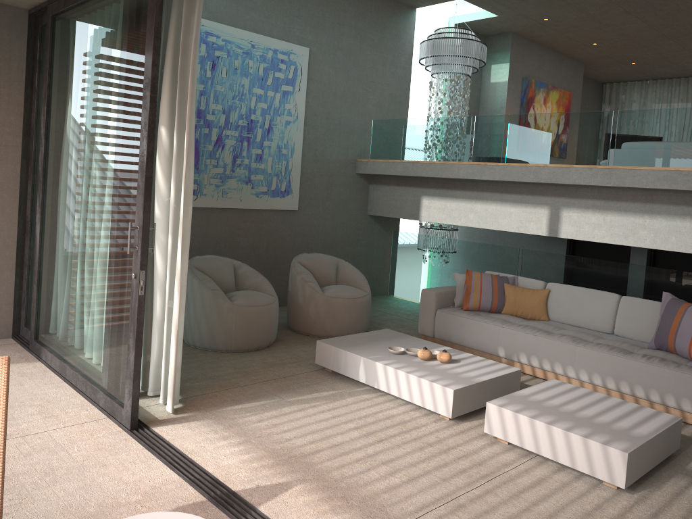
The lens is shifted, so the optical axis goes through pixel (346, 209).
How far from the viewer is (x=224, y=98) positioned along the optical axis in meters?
6.74

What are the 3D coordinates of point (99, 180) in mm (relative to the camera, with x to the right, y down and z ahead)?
(-1704, -198, 4131)

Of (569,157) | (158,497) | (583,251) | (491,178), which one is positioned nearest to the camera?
(158,497)

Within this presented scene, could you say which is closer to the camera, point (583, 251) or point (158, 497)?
point (158, 497)

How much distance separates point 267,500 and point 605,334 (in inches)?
151

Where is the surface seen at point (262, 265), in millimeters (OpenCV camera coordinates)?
(-1025, 694, 7334)

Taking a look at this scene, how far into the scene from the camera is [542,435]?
361 centimetres

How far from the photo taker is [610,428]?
142 inches

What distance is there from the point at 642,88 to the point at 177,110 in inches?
459

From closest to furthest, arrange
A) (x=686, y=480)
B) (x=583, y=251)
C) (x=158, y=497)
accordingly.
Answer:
(x=158, y=497)
(x=686, y=480)
(x=583, y=251)

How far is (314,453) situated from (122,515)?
3.72 ft

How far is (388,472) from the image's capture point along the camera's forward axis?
3.37 m

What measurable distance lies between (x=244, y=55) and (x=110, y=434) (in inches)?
179

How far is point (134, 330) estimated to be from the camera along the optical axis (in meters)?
3.63

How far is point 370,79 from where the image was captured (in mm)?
8359

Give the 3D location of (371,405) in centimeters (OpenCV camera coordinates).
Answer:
(19, 144, 438)

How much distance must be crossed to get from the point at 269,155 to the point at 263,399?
3.55m

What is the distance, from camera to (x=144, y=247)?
3614mm

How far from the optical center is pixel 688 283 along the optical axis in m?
5.98

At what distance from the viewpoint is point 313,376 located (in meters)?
4.95

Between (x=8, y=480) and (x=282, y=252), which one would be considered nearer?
(x=8, y=480)

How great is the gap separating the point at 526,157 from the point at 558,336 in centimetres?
222
